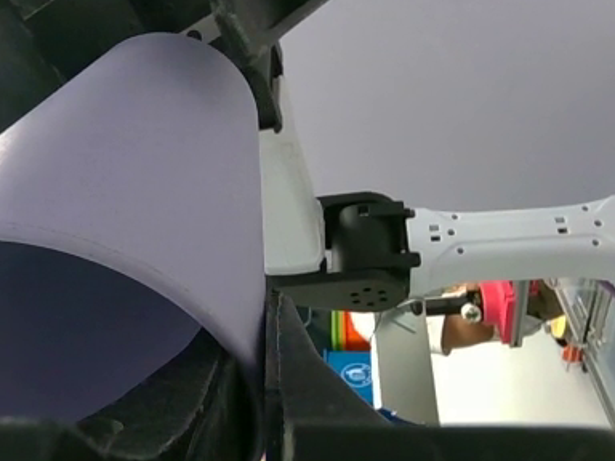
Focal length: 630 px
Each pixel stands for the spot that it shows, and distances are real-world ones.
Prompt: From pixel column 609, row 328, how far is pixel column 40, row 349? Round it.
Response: 104 centimeters.

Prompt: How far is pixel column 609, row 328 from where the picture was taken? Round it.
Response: 102 centimeters.

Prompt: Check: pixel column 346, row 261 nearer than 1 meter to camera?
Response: Yes.

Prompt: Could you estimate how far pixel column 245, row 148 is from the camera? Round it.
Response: 17 centimeters.

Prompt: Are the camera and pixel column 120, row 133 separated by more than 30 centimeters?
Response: No.

